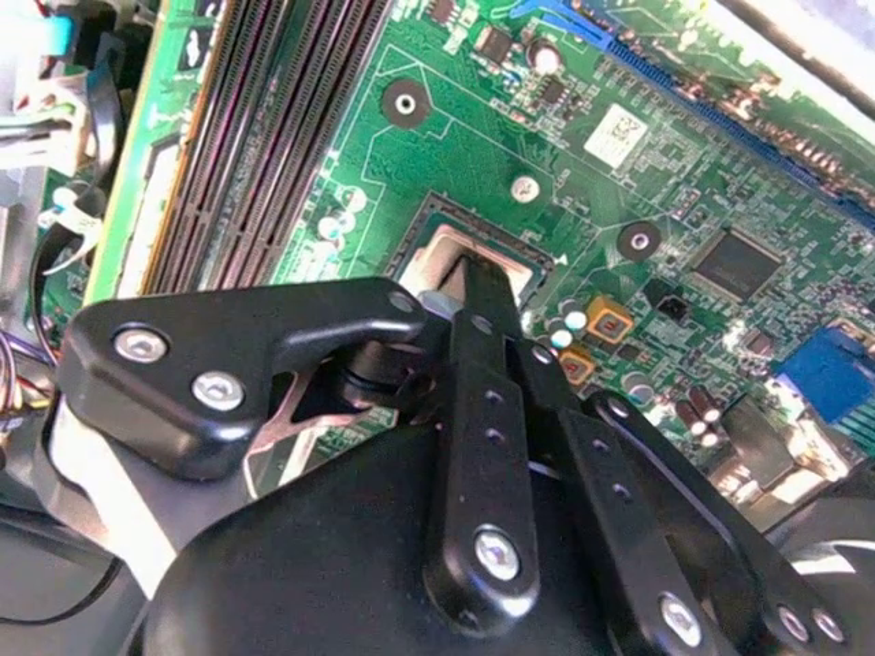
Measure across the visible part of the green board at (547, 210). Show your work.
Actual span ≈ 15.6 cm
Edge pixels: (343, 121), (817, 328)
Apparent span = sqrt((817 - 343)^2 + (328 - 121)^2) = 517 px
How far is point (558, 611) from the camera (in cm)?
6.8
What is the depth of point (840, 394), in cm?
15.4
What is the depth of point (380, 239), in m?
0.160
